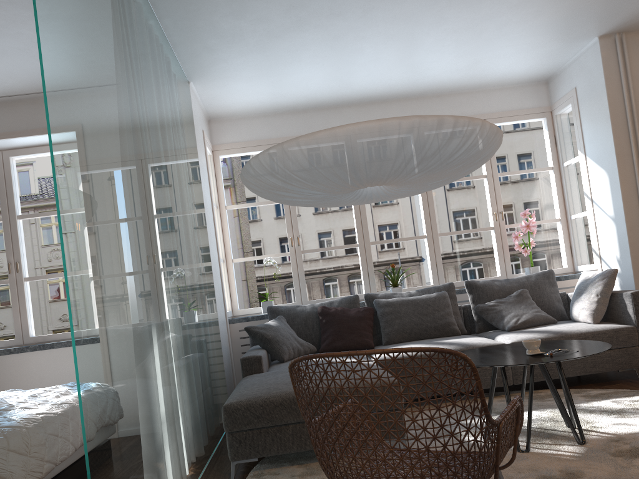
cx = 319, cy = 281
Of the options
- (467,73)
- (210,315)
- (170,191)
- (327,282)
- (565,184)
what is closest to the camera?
(170,191)

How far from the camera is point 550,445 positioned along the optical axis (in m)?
2.79

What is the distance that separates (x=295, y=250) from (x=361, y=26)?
2211 mm

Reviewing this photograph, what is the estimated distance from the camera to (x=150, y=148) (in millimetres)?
2865

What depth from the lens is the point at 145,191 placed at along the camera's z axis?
8.68 ft

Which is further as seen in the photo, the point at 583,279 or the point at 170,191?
the point at 583,279

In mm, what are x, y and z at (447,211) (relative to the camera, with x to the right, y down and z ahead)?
(12701, -6861, 54657)

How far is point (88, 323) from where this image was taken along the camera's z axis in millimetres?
1727

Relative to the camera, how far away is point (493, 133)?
2.73 metres

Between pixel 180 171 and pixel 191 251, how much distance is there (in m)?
0.52

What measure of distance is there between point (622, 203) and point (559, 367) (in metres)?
2.46

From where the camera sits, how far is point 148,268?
2514 mm

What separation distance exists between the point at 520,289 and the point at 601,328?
907 millimetres

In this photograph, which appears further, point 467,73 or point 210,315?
point 467,73

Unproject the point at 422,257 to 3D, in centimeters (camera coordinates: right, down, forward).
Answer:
(1074, -242, 5771)

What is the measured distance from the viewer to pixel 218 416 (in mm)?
3865

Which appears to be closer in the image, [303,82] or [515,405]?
[515,405]

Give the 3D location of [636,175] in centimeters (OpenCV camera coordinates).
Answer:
(265, -88, 461)

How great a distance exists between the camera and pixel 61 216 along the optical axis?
162cm

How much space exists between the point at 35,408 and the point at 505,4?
3.95 meters

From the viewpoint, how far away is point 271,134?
18.0ft

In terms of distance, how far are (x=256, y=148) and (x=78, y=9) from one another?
11.5ft

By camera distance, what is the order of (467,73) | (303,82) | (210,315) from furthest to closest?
(467,73), (303,82), (210,315)
